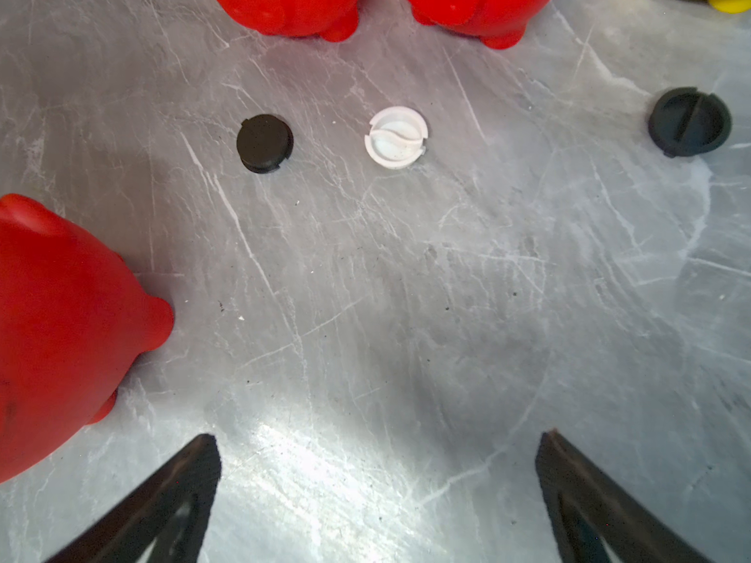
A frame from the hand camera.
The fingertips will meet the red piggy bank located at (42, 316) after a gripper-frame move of 0.13 m to the left, 0.02 m up and 0.04 m forward.
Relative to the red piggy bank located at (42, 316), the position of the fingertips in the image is lower.
